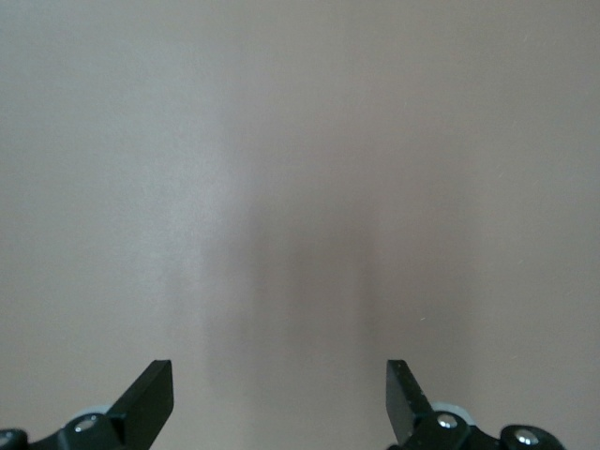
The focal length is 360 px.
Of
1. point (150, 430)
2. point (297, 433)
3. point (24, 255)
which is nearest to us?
point (150, 430)

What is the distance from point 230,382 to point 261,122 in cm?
24.0

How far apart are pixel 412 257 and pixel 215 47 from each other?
269mm

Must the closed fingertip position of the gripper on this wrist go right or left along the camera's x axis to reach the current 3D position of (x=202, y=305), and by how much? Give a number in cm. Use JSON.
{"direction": "left", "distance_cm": 8.0}

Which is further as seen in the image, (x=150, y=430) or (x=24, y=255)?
(x=24, y=255)

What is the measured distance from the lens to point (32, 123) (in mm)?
300

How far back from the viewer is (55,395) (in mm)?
307

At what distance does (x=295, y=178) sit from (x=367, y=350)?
18.0 centimetres

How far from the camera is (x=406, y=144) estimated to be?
0.356 m

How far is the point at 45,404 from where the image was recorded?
30.6 cm

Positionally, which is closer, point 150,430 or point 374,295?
point 150,430

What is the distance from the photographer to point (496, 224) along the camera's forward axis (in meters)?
0.374

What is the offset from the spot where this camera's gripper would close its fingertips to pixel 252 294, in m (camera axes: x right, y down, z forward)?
(-0.036, -0.002, 0.169)

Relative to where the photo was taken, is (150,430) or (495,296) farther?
(495,296)

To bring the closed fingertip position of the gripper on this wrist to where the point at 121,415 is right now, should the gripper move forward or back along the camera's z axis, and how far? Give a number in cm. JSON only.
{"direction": "back", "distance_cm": 5.1}

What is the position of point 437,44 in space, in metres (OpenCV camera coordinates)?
(0.134, -0.184, 0.359)

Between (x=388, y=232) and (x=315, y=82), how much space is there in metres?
0.158

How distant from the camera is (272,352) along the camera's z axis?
338mm

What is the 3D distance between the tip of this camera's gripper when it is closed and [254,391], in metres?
0.196

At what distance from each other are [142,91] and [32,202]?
131 millimetres

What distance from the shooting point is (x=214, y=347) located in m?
0.329

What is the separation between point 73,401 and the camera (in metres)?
0.310

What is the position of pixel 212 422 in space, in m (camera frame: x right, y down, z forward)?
(-0.083, 0.177, 0.330)

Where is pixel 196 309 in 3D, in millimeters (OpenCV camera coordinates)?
(-96, 73, 326)

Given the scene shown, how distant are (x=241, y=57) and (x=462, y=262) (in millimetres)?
291

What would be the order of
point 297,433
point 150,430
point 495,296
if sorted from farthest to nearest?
point 495,296, point 297,433, point 150,430

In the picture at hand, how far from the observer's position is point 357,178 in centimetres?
34.8
